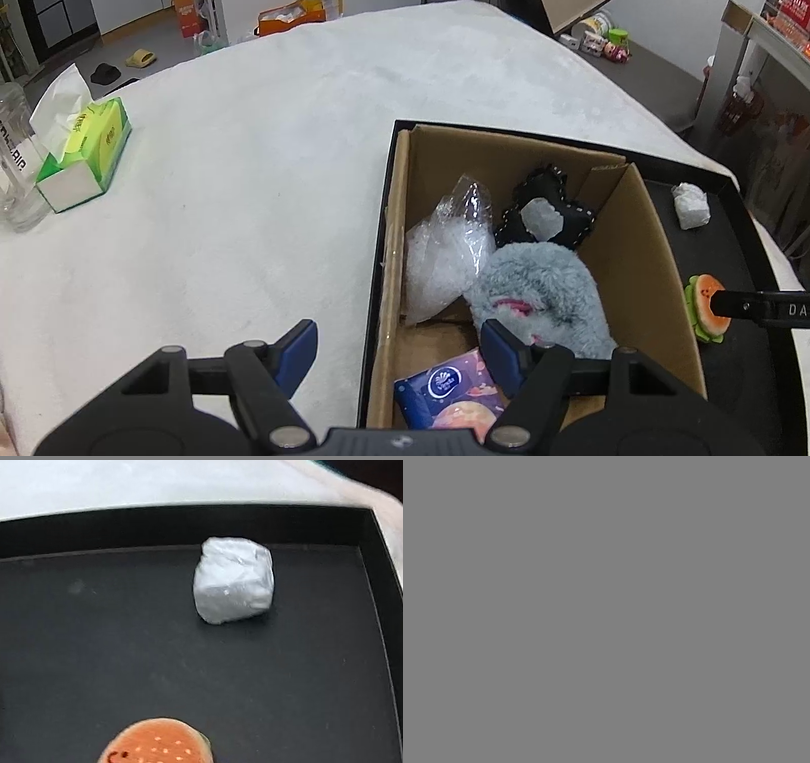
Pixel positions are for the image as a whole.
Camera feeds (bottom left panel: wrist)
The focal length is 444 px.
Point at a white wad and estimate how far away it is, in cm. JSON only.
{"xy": [232, 580], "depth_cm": 23.3}
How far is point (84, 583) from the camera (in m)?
0.285
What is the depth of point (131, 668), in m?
0.245
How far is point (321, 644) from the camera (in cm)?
23.3
